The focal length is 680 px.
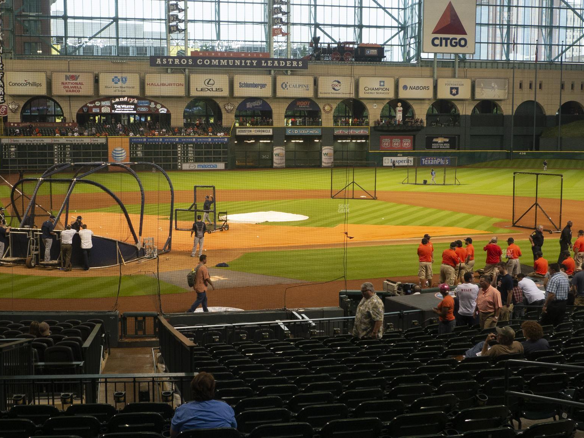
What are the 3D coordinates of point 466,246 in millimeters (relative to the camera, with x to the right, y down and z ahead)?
(5567, 877, 22251)

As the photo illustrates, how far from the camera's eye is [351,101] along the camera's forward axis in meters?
78.7

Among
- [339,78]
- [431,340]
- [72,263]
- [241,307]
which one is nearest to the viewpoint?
[431,340]

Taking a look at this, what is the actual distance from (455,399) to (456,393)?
44 cm

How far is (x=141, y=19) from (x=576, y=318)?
69.2m

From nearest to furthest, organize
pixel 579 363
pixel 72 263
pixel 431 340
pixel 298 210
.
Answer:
pixel 579 363 < pixel 431 340 < pixel 72 263 < pixel 298 210

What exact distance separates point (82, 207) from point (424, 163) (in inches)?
1624

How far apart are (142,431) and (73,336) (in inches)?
231

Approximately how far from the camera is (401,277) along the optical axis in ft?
77.6

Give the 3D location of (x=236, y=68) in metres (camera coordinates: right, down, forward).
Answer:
(-6.00, -16.15, 72.76)

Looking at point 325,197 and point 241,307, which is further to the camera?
point 325,197

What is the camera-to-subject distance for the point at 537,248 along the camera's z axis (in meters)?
23.0

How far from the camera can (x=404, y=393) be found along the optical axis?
837 cm

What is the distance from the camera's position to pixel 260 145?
244 feet

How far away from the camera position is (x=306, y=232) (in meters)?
32.2

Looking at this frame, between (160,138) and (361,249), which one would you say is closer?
(361,249)

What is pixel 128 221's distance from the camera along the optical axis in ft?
82.4

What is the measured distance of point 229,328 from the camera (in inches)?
620

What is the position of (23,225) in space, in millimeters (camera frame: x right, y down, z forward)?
(-9772, 241, 24159)

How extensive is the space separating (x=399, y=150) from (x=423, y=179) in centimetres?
1948

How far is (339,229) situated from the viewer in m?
33.0

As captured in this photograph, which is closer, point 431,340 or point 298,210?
point 431,340

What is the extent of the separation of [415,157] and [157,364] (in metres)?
59.3
